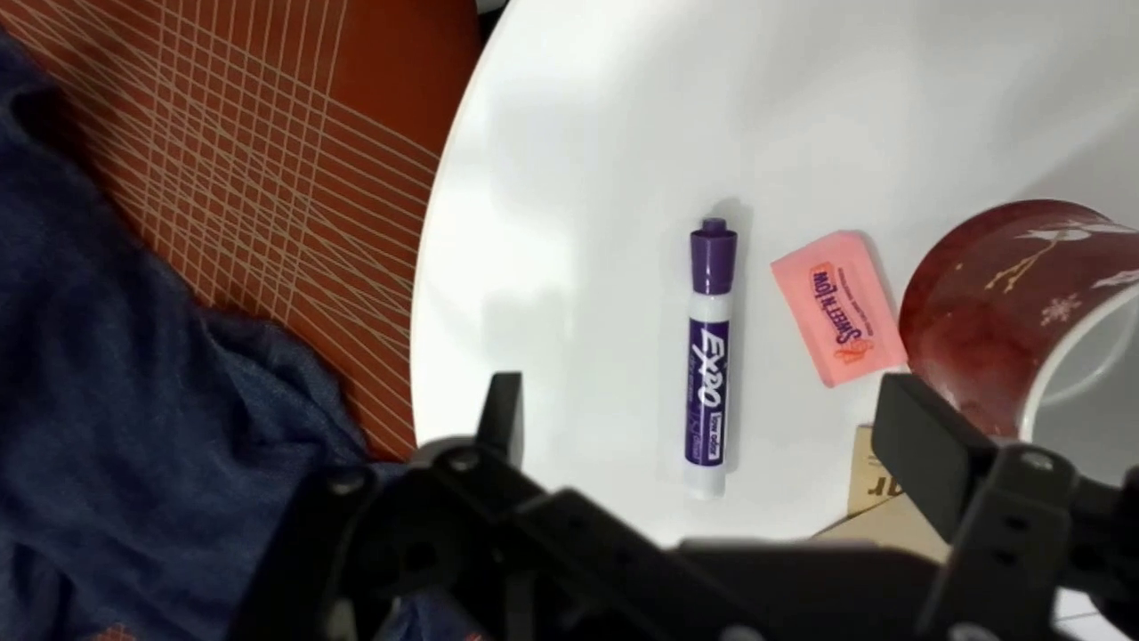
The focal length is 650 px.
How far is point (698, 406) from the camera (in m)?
0.275
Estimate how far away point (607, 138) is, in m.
0.245
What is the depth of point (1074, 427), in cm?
25.4
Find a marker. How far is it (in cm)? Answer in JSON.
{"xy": [714, 241], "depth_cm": 24.6}
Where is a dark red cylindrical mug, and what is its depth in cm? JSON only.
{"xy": [1018, 304], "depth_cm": 20.3}
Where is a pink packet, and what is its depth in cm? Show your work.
Location: (828, 281)
Edges: (799, 329), (882, 291)
Span in pixels = √((882 − 799)² + (329 − 291)²) = 91 px
Actual span ≈ 3.5 cm
Distance from the camera = focal length × actual span ÷ span in pixels = 650 × 3.5 ÷ 91 = 25.0 cm
